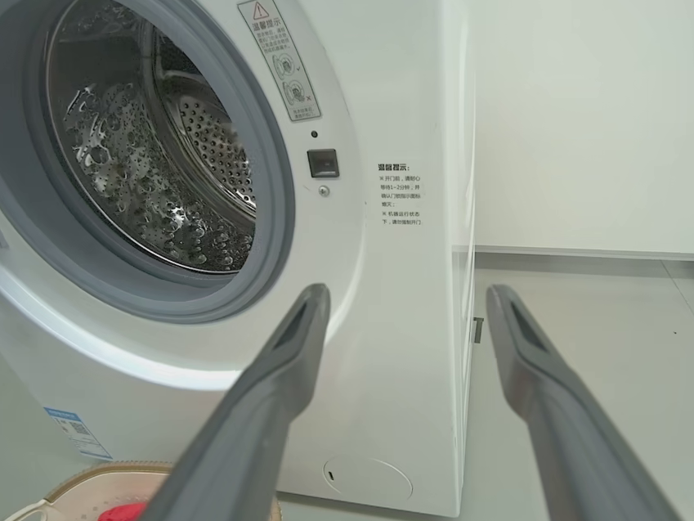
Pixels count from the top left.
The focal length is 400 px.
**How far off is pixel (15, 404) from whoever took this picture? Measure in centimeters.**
about 80.5 centimetres

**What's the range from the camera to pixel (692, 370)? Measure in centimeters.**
about 60.6 centimetres

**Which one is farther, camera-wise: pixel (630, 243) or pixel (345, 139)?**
pixel (630, 243)

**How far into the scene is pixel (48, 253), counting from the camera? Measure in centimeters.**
about 43.2 centimetres

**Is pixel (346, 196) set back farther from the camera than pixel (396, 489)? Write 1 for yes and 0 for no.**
0

